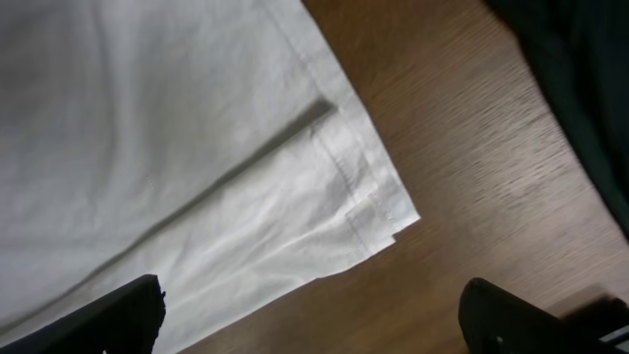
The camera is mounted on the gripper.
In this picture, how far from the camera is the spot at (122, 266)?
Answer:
25.8 cm.
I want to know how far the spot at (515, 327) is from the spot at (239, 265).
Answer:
20.9 cm.
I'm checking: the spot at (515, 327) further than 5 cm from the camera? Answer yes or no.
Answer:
Yes.
